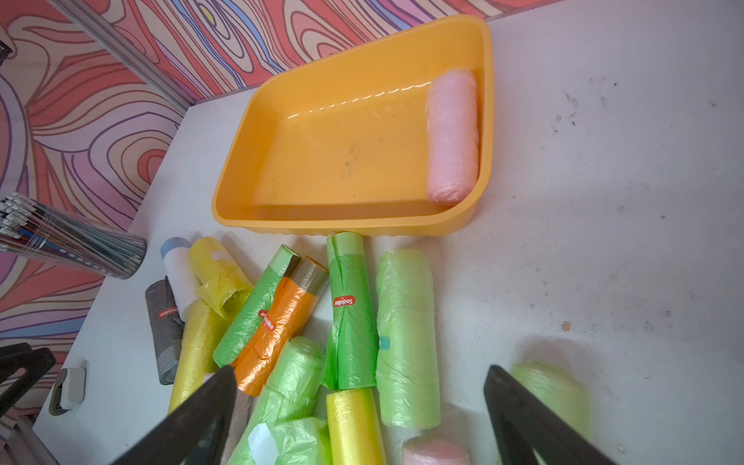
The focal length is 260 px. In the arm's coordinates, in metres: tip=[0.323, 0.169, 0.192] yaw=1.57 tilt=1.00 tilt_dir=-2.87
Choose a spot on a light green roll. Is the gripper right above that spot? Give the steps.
Light green roll: pixel (407, 357)
Going straight down, the gripper lands at: (428, 379)
Error right in the picture ≈ -0.015 m
Error up in the picture ≈ 0.015 m
Picture right, in the arm's axes = (cos(yaw), sin(yaw)) = (cos(1.57), sin(1.57)) = (0.001, 1.000)
Picture up, in the arm's axes = (-sin(yaw), cos(yaw)) = (-1.000, 0.001)
Move = error right × picture right + error up × picture up = -0.015 × (0.001, 1.000) + 0.015 × (-1.000, 0.001) = (-0.015, -0.015) m
New position = tip + move = (0.323, 0.169) + (-0.015, -0.015) = (0.308, 0.154) m
Distance to move = √((-0.015)² + (-0.015)²) = 0.021 m
Lined up (within 0.02 m)? 0.021 ≥ 0.02, so no
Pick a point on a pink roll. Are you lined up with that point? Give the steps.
Pink roll: pixel (424, 451)
Going straight down, the gripper lands at: (428, 379)
Error right in the picture ≈ -0.007 m
Error up in the picture ≈ -0.044 m
Picture right, in the arm's axes = (cos(yaw), sin(yaw)) = (cos(1.57), sin(1.57)) = (0.001, 1.000)
Picture up, in the arm's axes = (-sin(yaw), cos(yaw)) = (-1.000, 0.001)
Move = error right × picture right + error up × picture up = -0.007 × (0.001, 1.000) + (-0.044) × (-1.000, 0.001) = (0.044, -0.007) m
New position = tip + move = (0.323, 0.169) + (0.044, -0.007) = (0.367, 0.162) m
Distance to move = √(0.044² + (-0.007)²) = 0.045 m
Lined up (within 0.02 m)? 0.045 ≥ 0.02, so no
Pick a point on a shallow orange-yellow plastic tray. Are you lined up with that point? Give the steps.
Shallow orange-yellow plastic tray: pixel (326, 165)
Going straight down, the gripper lands at: (428, 379)
Error right in the picture ≈ -0.128 m
Error up in the picture ≈ 0.269 m
Picture right, in the arm's axes = (cos(yaw), sin(yaw)) = (cos(1.57), sin(1.57)) = (0.001, 1.000)
Picture up, in the arm's axes = (-sin(yaw), cos(yaw)) = (-1.000, 0.001)
Move = error right × picture right + error up × picture up = -0.128 × (0.001, 1.000) + 0.269 × (-1.000, 0.001) = (-0.269, -0.128) m
New position = tip + move = (0.323, 0.169) + (-0.269, -0.128) = (0.054, 0.041) m
Distance to move = √((-0.269)² + (-0.128)²) = 0.298 m
Lined up (within 0.02 m)? 0.298 ≥ 0.02, so no
